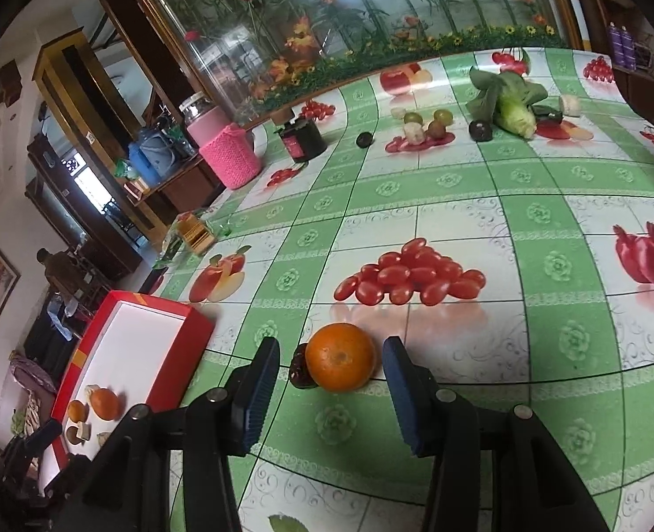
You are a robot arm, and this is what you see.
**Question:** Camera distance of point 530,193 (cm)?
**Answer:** 16.0

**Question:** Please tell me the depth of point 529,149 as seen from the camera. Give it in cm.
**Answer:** 19.4

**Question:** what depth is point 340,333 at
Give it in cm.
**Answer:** 12.4

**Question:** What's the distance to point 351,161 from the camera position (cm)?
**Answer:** 31.6

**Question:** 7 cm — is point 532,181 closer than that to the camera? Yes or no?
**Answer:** No.

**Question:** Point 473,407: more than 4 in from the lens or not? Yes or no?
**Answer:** No.

